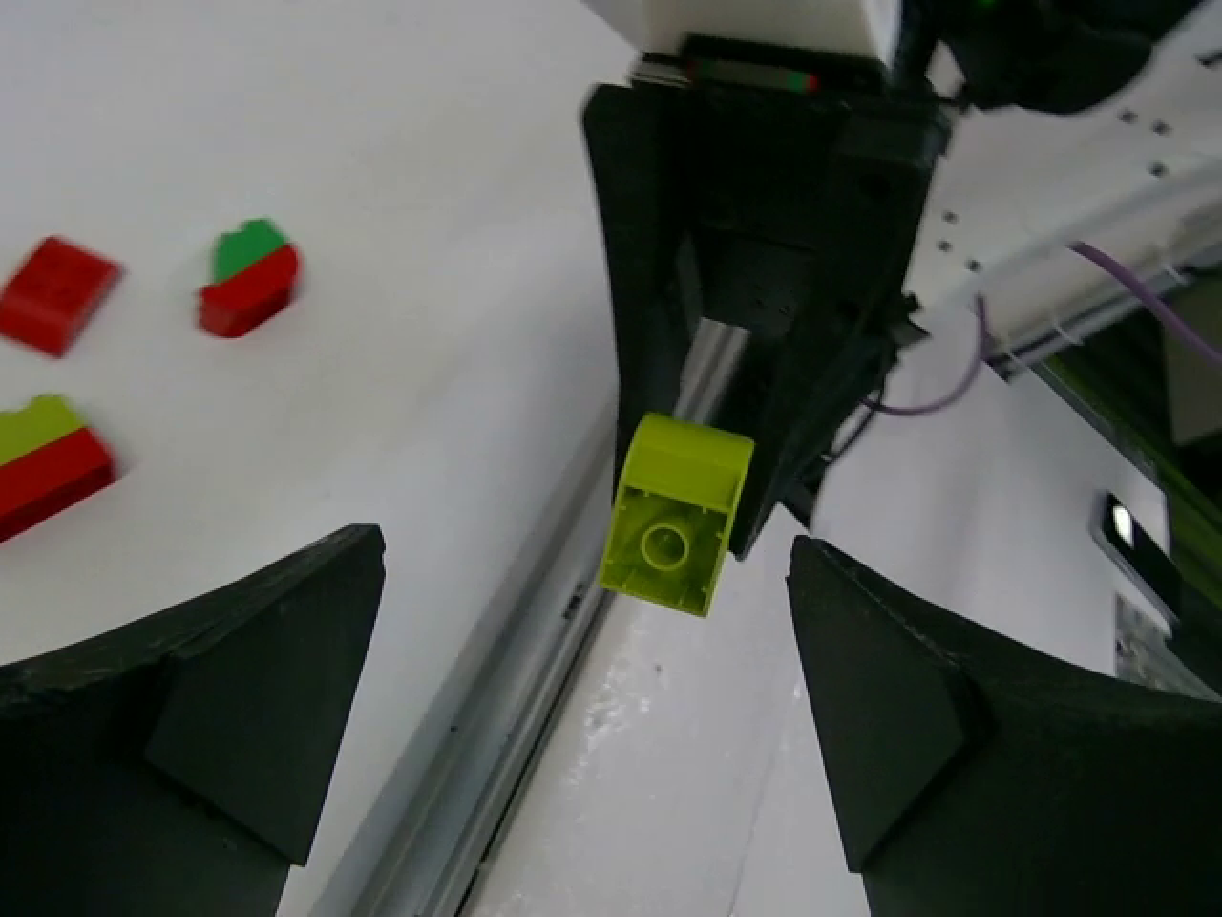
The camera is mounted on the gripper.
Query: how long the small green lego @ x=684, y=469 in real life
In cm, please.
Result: 5.0 centimeters.
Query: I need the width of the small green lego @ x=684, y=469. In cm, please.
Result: 3.2 centimeters.
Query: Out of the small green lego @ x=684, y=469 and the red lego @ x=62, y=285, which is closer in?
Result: The small green lego.
